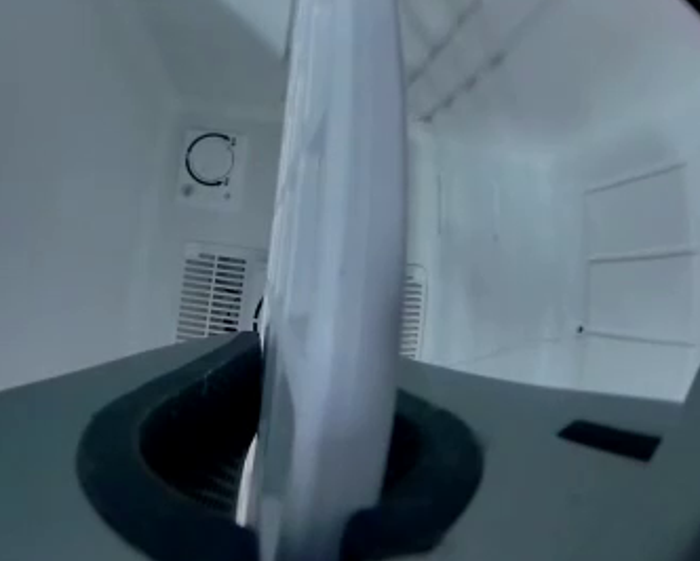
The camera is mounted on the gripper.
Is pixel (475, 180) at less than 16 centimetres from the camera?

no

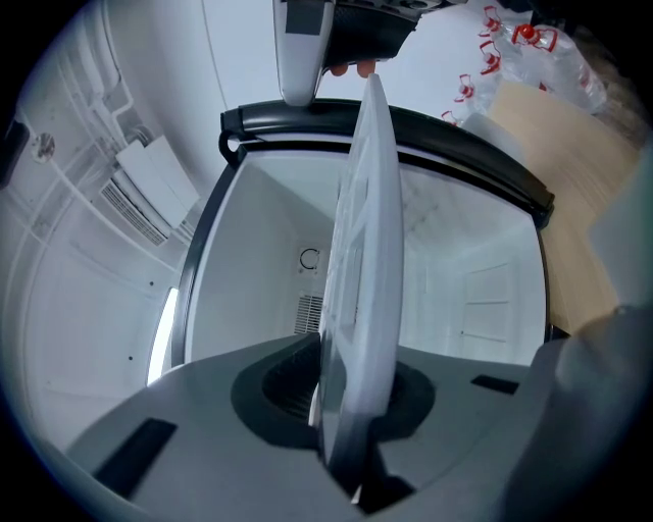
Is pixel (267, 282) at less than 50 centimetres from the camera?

yes

